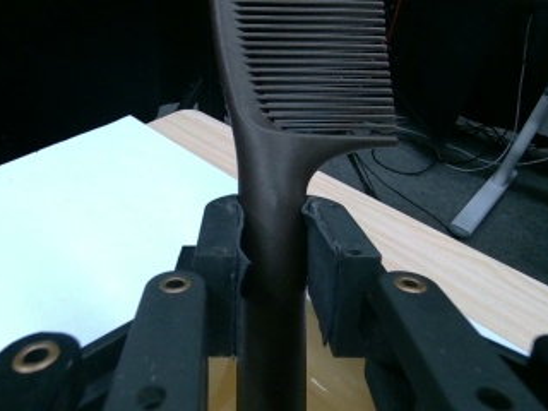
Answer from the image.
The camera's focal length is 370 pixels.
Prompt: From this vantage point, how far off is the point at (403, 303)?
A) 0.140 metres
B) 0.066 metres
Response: B

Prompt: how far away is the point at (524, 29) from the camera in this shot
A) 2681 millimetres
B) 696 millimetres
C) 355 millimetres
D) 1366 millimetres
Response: D

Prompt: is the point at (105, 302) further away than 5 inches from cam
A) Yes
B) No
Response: A

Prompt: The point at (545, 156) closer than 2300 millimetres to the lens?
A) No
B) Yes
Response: B

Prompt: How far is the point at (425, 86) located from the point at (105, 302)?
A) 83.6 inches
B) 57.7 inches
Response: B

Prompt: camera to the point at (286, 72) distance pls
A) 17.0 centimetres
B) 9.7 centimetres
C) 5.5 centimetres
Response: B

